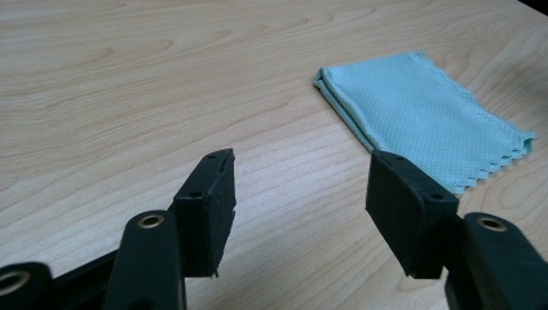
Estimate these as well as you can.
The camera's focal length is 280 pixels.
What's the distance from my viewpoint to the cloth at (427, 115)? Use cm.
21.2
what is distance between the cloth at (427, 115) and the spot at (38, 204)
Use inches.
9.7
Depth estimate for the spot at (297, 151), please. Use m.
0.172
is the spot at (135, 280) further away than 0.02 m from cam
Yes
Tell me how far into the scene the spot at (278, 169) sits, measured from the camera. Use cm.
16.2
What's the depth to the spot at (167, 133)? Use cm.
16.4
